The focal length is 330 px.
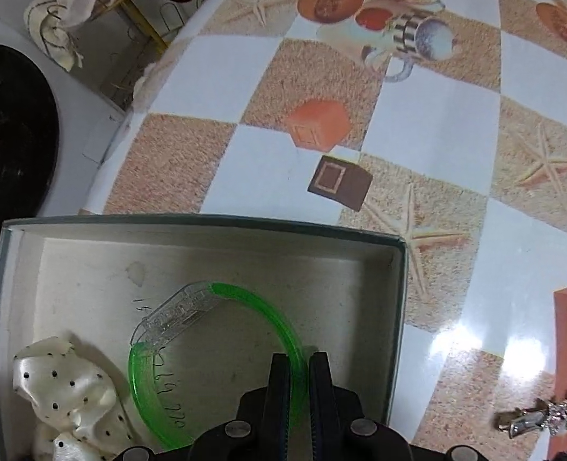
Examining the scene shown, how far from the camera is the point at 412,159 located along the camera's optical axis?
0.139 meters

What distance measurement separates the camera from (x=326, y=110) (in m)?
0.154

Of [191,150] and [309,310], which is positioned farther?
[191,150]

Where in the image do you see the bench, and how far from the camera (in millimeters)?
(466, 173), 132 millimeters

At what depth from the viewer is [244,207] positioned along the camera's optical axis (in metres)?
0.149

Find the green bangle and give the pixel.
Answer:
(276, 320)

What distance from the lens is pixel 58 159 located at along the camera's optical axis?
2.237 feet

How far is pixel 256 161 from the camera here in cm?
15.4

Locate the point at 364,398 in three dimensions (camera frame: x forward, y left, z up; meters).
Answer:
(0.114, -0.032, -0.065)

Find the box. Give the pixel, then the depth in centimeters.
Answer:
(198, 225), 11.6 centimeters

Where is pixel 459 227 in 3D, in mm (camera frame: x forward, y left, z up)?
(127, -75, 4)

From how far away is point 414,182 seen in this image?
5.37 inches

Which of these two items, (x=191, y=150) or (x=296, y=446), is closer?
(x=296, y=446)

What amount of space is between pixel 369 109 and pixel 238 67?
0.259 ft

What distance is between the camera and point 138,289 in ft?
0.480

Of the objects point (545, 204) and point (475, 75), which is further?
point (475, 75)

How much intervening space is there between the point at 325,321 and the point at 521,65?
0.610 feet

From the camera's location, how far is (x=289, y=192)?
14.6cm

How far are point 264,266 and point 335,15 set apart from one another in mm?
159

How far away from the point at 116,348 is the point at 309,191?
4.71 inches
